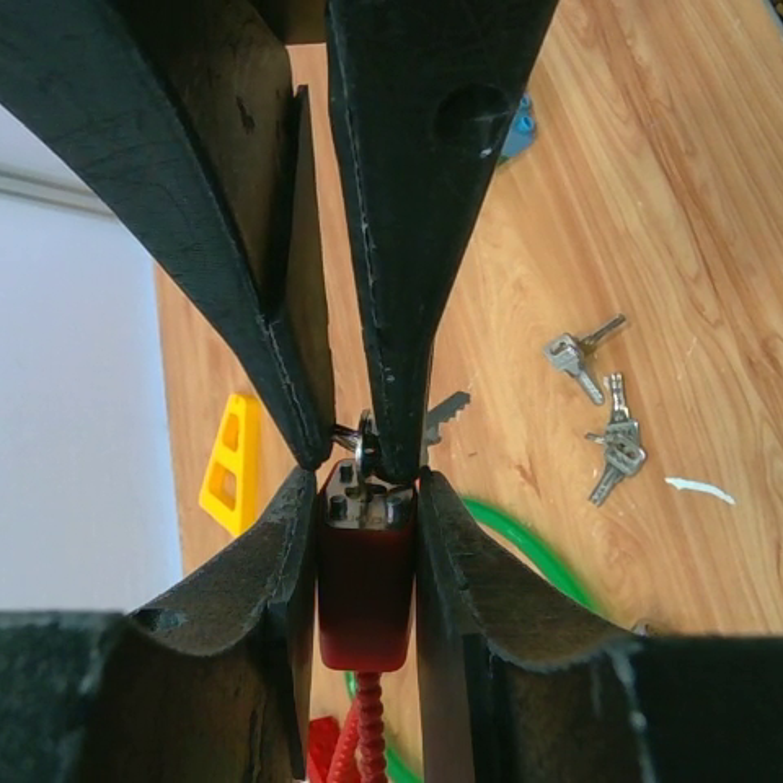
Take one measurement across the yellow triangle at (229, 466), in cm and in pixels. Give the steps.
Actual span ~ 12.6 cm
Edge pixels: (227, 529), (232, 395)
Span in the image = sqrt((232 - 227)**2 + (529 - 395)**2) = 134 px
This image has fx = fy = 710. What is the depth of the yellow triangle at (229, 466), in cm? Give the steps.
Depth = focal length * actual span / span in the image = 710 * 12.6 / 134 = 66.8 cm
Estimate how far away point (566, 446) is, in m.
0.377
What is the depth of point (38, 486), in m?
0.743
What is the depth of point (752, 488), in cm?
29.9
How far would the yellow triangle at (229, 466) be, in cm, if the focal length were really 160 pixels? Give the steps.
Depth = focal length * actual span / span in the image = 160 * 12.6 / 134 = 15.0 cm
